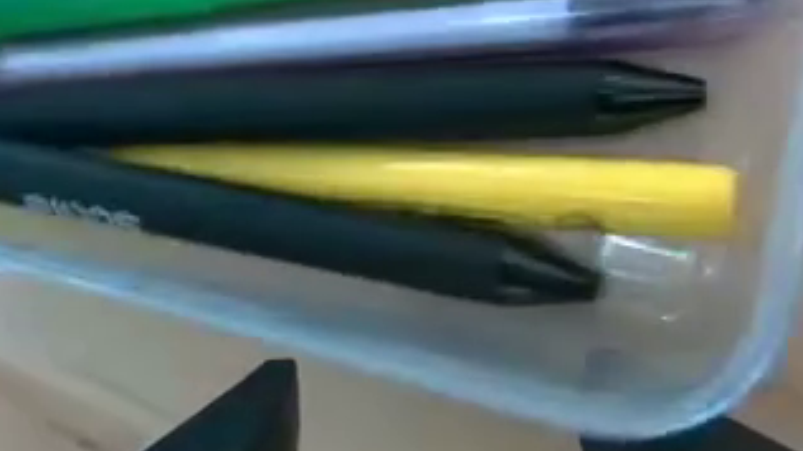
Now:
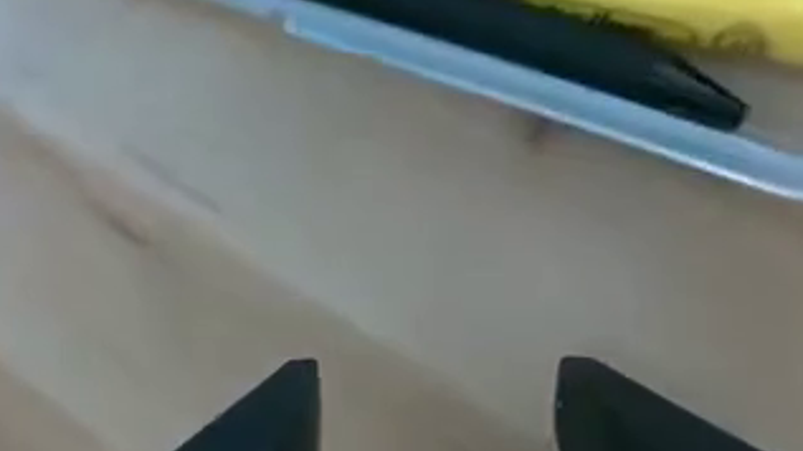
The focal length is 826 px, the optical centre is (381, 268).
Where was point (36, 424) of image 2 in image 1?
out of view
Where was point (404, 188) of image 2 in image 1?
[317, 376]
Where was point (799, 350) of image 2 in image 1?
out of view
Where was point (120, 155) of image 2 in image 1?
[63, 373]
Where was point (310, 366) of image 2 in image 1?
on the gripper
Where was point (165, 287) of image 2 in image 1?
out of view
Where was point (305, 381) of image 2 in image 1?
on the gripper
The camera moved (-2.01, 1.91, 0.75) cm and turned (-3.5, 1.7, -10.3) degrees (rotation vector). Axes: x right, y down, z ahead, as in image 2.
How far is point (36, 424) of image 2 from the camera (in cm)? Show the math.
Same point in image 1: out of view, so can't triangulate
Depth ≈ 15.7 cm
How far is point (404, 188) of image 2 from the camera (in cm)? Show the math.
Same point in image 1: (317, 376)
Lens distortion: small
With the camera's turn undone = (317, 376) rotated by (3.5, -1.7, 10.3) degrees = (279, 310)
Disparity in x = 279 - 404 = -125 px
Pixels from centre = 279 - 381 = -102 px
Depth = (focal length * move right - pixels from centre * move ahead) / disparity = (826 * (-2.01) - (-102) * 0.75) / (-125) = (-1660.26 - (-76.5)) / (-125) = -1583.76 / (-125) = 12.7 cm
